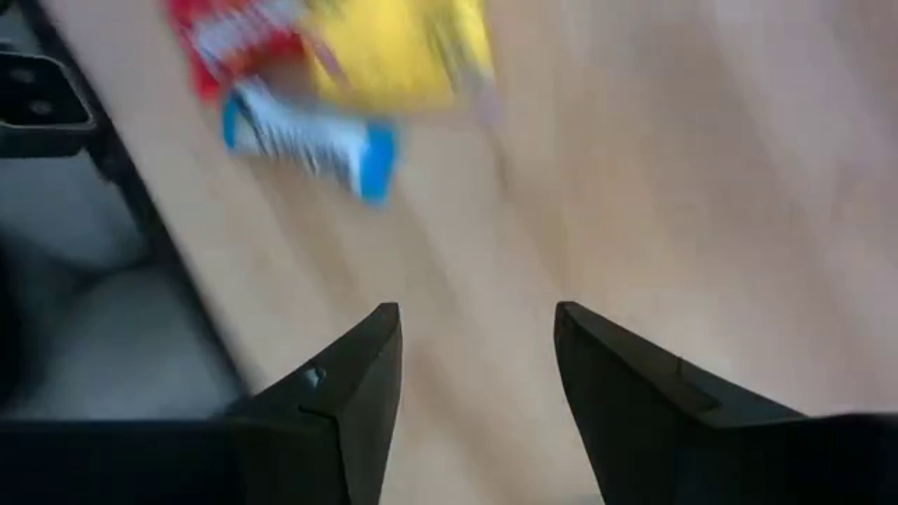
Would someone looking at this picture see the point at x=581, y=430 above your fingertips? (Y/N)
N
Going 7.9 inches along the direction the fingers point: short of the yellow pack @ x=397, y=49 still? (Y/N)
N
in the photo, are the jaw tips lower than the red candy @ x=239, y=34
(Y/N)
Y
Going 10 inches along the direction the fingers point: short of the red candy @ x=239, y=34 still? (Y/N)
N
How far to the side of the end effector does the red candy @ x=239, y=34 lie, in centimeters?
left by 10.0 centimeters
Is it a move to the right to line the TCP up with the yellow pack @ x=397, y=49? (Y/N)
N
